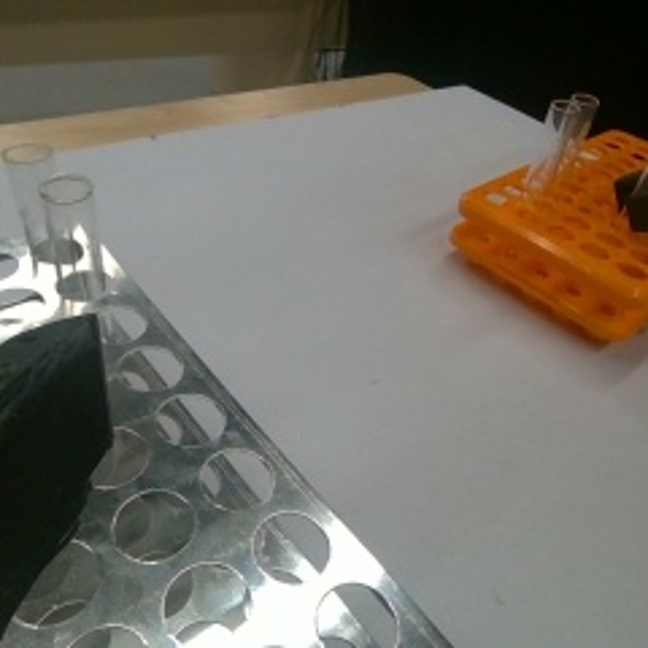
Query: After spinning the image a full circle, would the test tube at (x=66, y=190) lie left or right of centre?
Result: Left.
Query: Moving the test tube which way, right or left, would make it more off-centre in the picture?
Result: Left.
